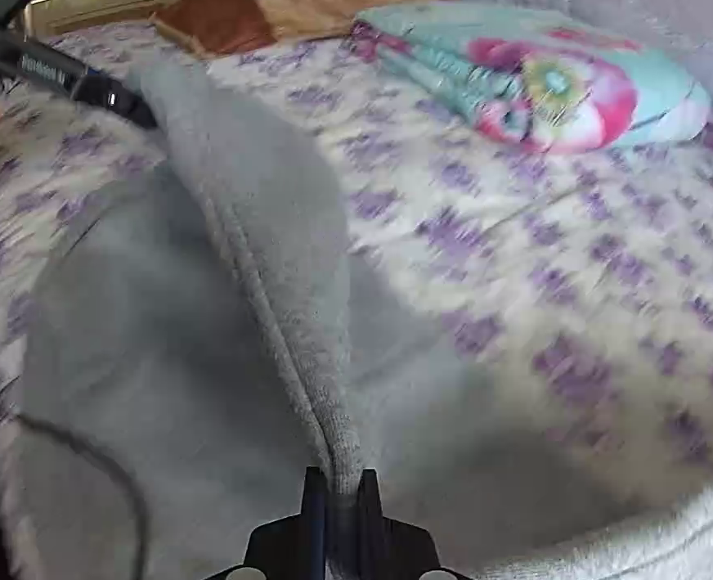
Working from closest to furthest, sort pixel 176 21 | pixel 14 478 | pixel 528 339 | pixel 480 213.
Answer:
pixel 14 478 < pixel 528 339 < pixel 480 213 < pixel 176 21

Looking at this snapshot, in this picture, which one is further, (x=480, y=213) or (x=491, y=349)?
(x=480, y=213)

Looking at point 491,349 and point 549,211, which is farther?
point 549,211

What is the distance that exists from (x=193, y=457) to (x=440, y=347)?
17.1 cm

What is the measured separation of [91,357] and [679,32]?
930mm

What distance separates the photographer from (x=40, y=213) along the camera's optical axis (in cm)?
39.2

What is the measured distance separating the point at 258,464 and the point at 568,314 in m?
0.26

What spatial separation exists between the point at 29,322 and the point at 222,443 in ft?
0.59

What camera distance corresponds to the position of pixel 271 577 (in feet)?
0.24

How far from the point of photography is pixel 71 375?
0.28 meters

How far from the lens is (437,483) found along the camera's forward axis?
0.25 metres

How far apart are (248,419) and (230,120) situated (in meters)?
0.16

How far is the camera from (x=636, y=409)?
0.30m

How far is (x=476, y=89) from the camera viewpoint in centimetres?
58.1

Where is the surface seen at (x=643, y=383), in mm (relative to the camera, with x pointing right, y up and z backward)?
(210, -61, -320)

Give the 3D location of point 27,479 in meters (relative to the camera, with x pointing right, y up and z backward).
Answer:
(-0.190, -0.103, -0.230)

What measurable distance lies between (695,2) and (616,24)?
0.572 ft

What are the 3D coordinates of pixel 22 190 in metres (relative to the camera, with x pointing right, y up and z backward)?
(-0.331, 0.111, -0.421)

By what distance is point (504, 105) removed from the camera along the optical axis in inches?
21.56

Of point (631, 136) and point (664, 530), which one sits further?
point (631, 136)

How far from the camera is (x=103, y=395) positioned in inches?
10.51

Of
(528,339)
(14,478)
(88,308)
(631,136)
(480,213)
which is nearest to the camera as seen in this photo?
(14,478)

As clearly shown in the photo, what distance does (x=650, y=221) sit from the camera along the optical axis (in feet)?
1.64
